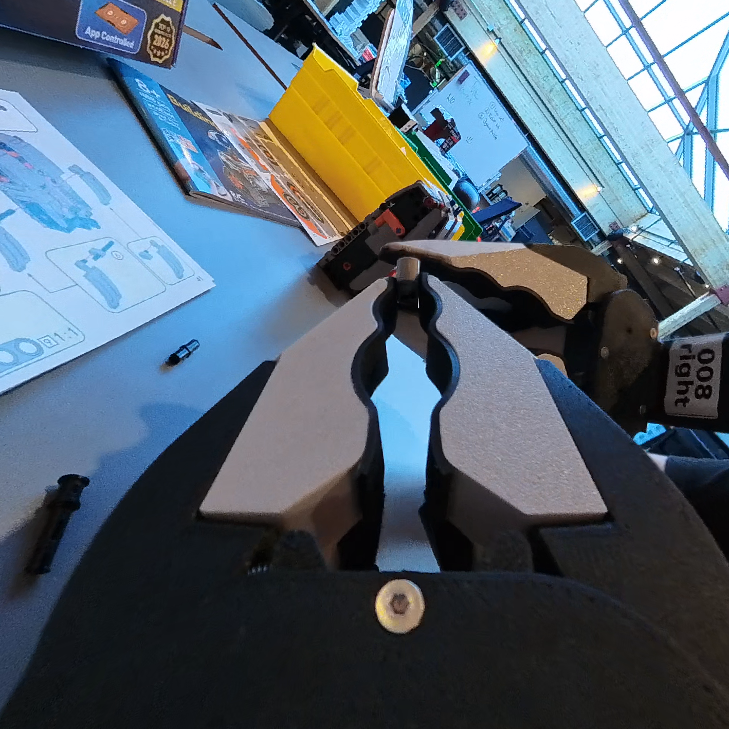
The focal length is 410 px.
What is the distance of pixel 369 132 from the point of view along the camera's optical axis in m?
0.476

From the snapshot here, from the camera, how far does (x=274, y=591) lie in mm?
57

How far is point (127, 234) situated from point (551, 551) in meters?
0.225

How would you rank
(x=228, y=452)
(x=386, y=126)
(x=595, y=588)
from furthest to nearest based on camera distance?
1. (x=386, y=126)
2. (x=228, y=452)
3. (x=595, y=588)

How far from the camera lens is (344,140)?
19.28 inches

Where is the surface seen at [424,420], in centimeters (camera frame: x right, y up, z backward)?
(5.1, -4.3, -33.8)

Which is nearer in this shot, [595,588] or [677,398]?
[595,588]

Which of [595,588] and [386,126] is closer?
[595,588]

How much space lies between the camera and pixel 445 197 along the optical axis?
1.106ft

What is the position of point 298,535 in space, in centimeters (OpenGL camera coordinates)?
(-0.9, -2.5, -6.6)

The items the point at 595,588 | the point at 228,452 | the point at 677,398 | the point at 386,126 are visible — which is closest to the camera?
the point at 595,588

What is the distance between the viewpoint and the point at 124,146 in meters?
0.250

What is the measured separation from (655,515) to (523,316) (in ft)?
0.438

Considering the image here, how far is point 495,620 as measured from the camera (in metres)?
0.051

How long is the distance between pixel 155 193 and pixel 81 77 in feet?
0.310

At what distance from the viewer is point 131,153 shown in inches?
9.92

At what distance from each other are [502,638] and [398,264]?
106mm

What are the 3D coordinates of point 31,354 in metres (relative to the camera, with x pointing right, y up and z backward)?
(-0.102, 0.005, -0.144)

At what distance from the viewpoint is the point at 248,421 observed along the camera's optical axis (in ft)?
0.278

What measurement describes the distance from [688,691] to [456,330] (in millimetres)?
73

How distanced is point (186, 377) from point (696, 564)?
183 mm

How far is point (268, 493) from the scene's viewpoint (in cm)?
7.3
